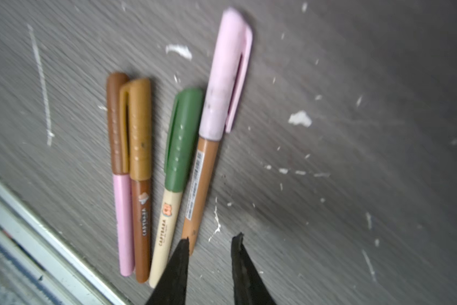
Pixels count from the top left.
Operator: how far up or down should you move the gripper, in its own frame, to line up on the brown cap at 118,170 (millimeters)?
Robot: up 21 millimeters
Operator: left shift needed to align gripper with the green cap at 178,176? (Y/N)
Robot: Y
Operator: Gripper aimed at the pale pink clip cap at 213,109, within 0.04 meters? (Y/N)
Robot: N
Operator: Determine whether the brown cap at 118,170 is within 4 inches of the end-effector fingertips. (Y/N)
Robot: Y
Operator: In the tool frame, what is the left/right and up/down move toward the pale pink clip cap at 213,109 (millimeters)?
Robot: right 2 millimeters, up 59 millimeters
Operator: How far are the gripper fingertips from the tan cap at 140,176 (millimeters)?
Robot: 58 millimeters
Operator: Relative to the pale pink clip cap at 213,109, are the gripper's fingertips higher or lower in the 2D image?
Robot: lower
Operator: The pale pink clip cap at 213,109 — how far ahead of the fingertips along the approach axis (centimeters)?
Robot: 3.2 centimeters
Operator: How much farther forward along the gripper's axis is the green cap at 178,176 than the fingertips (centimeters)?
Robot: 2.8 centimeters
